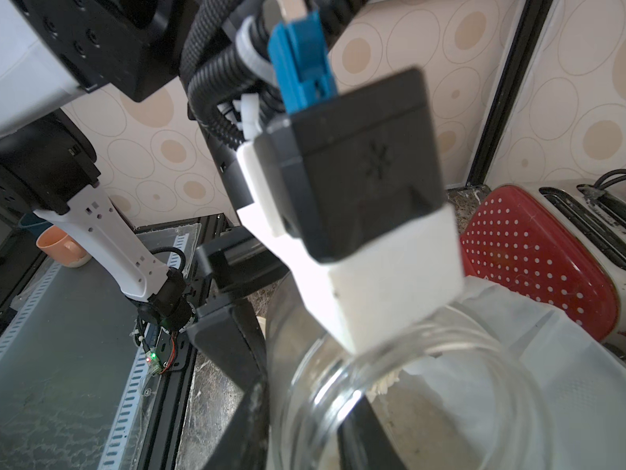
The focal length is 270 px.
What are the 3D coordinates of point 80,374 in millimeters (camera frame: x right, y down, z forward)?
(-469, 262, 513)

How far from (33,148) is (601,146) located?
2.636 feet

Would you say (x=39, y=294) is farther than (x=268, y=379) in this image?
Yes

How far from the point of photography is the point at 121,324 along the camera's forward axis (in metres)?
0.58

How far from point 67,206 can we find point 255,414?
0.39 metres

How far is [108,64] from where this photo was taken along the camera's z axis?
0.13 meters

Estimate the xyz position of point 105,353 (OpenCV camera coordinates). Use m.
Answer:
(-0.437, 0.231, 0.536)

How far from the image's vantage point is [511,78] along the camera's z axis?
575 millimetres

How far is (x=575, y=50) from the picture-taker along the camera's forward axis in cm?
46.6

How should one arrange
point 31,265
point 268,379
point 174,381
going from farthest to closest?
point 31,265
point 174,381
point 268,379

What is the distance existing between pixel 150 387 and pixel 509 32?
946 mm

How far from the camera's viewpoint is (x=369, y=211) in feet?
0.16

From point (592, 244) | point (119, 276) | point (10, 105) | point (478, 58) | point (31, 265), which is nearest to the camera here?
point (10, 105)

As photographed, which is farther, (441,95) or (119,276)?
(441,95)

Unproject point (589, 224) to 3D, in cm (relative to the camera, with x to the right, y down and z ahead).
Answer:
(37.1, -1.3, 37.1)

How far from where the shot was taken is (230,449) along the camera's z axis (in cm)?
6.1

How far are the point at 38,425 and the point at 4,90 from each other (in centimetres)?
57.7

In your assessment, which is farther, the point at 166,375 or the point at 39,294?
the point at 39,294

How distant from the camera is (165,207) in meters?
0.74

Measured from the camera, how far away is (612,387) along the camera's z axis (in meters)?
0.19

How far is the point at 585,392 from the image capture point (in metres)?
0.20

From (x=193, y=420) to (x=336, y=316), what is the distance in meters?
0.52

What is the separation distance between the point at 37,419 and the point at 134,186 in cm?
49.3
